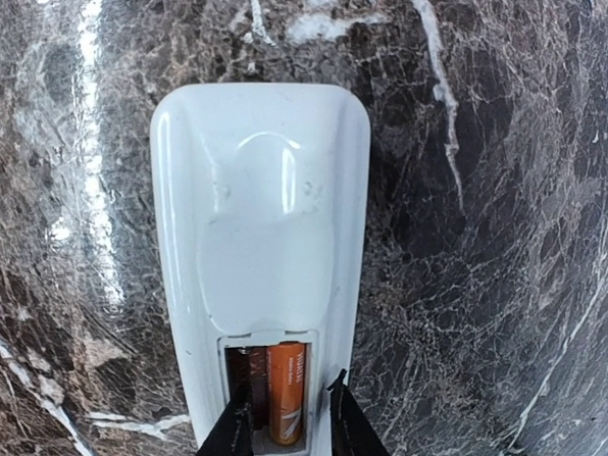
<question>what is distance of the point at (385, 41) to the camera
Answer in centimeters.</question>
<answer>8 cm</answer>
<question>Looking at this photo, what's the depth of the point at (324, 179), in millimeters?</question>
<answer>72 mm</answer>
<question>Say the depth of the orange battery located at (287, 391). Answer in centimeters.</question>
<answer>9 cm</answer>
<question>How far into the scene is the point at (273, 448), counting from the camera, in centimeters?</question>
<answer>9 cm</answer>
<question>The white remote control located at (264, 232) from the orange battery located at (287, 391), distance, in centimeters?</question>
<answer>5 cm</answer>
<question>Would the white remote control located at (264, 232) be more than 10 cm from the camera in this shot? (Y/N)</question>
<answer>N</answer>
